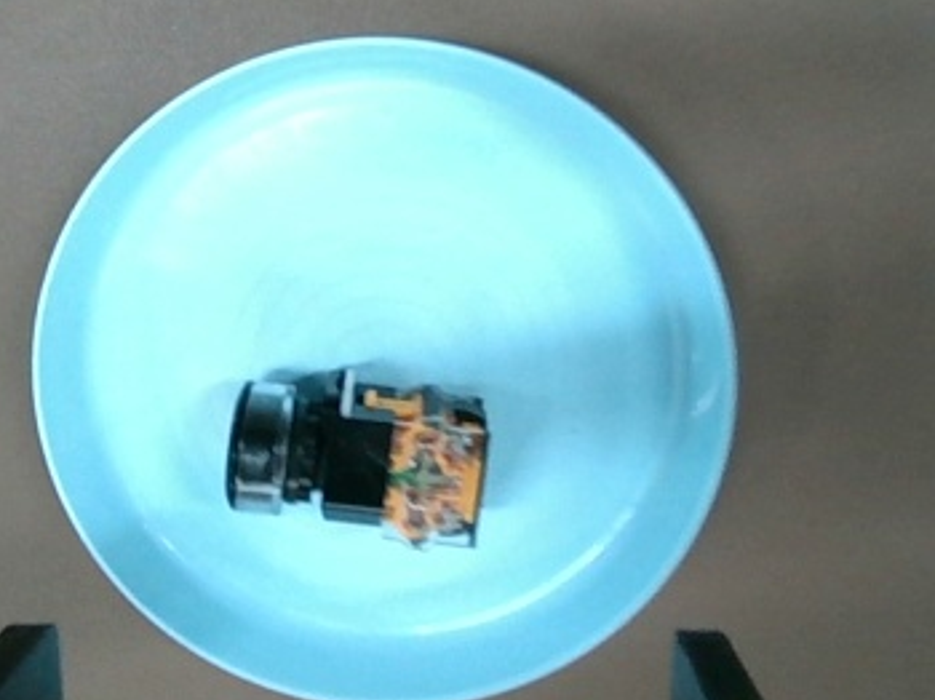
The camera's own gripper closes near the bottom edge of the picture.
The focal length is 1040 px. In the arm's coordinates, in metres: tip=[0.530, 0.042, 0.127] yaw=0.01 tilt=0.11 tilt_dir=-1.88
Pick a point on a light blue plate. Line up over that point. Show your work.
Light blue plate: pixel (402, 209)
Spot straight below the gripper: (404, 461)
Error right in the image ≈ 0.000 m
Error up in the image ≈ 0.062 m
Image right, in the arm's axes = (cos(yaw), sin(yaw)) = (cos(0.01), sin(0.01)) = (1.000, 0.010)
Image up, in the arm's axes = (-sin(yaw), cos(yaw)) = (-0.010, 1.000)
Move = error right × image right + error up × image up = 0.000 × (1.000, 0.010) + 0.062 × (-0.010, 1.000) = (-0.001, 0.062) m
Target = tip + move = (0.530, 0.042) + (-0.001, 0.062) = (0.529, 0.104) m
Distance to move = √((-0.001)² + 0.062²) = 0.062 m
Lined up before moving (within 0.02 m)? 0.062 ≥ 0.02, so no
